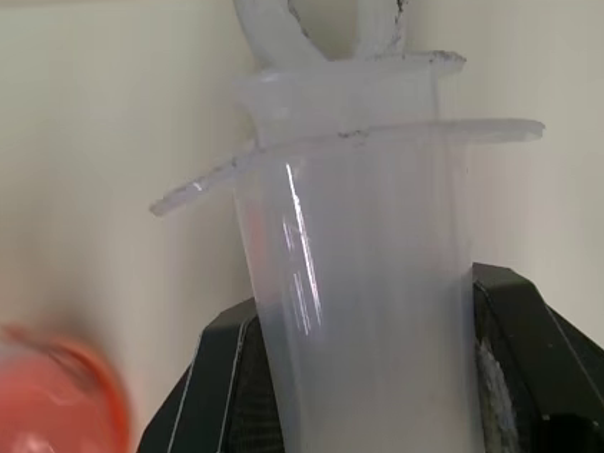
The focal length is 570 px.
Checking: how far is the spot at pixel (322,240) from my camera right now, in centimeters?
=> 7.3
I'd like the distance from the camera to the spot at pixel (325,363). Measure in centimeters.
=> 7.6
Is the spot at pixel (278,360) more than 3.8 centimeters from where the picture was taken? Answer yes or no.
=> Yes.
